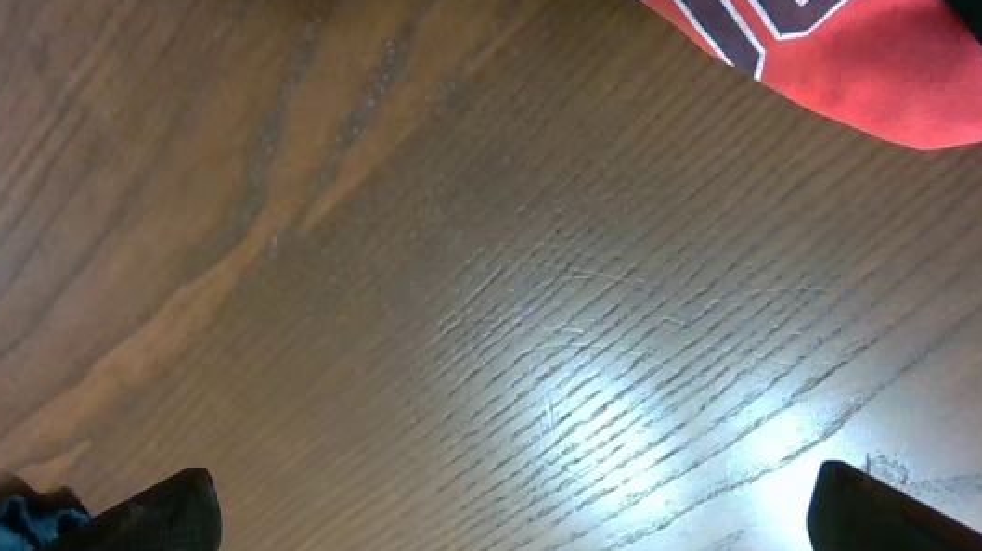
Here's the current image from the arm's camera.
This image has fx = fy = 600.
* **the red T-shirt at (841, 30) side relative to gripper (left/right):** right
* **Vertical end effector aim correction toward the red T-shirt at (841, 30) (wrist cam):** up
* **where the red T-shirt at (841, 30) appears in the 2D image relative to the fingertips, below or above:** above
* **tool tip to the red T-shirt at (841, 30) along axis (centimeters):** 9.8
